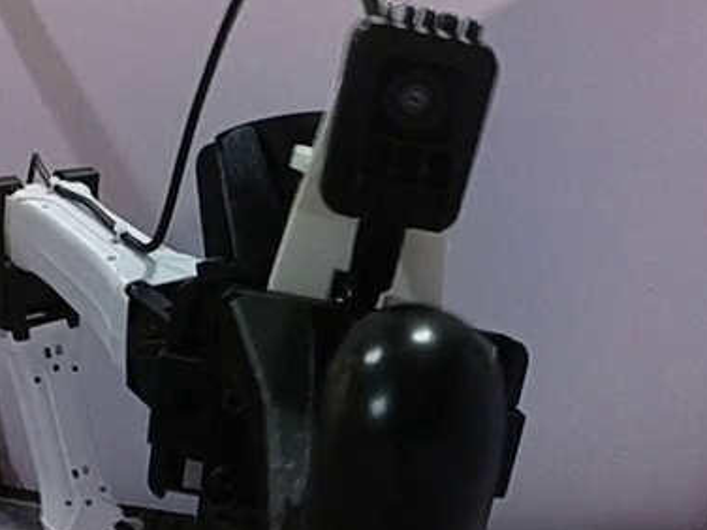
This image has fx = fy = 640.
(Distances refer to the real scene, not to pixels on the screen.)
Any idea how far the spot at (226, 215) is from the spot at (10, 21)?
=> 55.4 centimeters
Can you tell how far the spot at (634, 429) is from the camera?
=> 70.5 centimeters
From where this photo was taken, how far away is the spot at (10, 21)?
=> 61.0 centimeters
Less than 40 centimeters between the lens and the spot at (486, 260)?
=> no
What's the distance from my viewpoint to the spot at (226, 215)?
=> 24.4 centimeters
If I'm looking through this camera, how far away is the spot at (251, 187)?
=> 23.9 centimeters
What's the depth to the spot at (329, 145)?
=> 15.0 centimeters
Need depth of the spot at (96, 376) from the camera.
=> 72.8 centimeters
